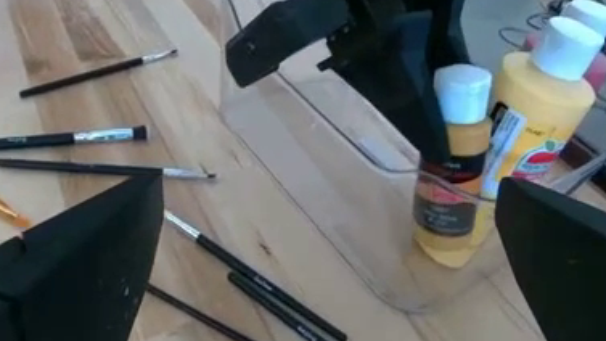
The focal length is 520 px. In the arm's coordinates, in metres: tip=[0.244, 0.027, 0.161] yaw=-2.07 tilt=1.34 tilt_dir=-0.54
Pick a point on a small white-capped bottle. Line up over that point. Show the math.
Small white-capped bottle: pixel (455, 184)
Spot straight below the gripper: below the image
Error right in the image ~ 0.095 m
Error up in the image ~ 0.120 m
Image right, in the arm's axes = (cos(yaw), sin(yaw)) = (cos(-2.07), sin(-2.07)) = (-0.479, -0.878)
Image up, in the arm's axes = (-sin(yaw), cos(yaw)) = (0.878, -0.479)
Move = error right * image right + error up * image up = 0.095 * (-0.479, -0.878) + 0.120 * (0.878, -0.479) = (0.060, -0.141) m
Target = tip + move = (0.244, 0.027) + (0.060, -0.141) = (0.304, -0.114) m
Length of the move = sqrt(0.060**2 + (-0.141)**2) = 0.153 m
Already lined up (within 0.02 m)? 0.153 >= 0.02, so no
